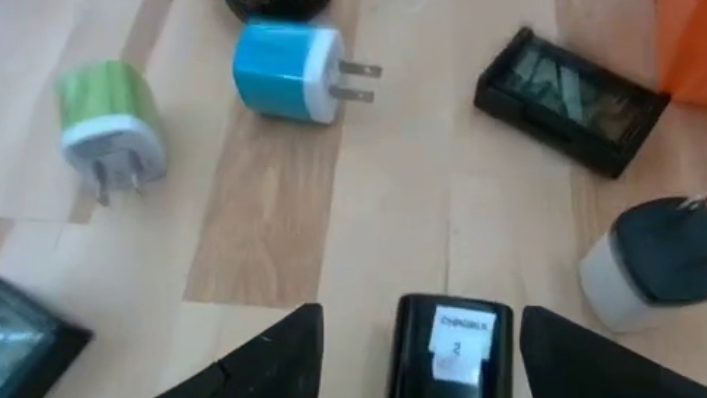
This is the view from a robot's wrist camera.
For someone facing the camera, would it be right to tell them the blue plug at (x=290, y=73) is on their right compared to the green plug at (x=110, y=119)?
no

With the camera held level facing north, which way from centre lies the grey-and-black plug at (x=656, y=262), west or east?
east

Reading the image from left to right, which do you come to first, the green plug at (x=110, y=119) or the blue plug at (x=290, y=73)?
the green plug

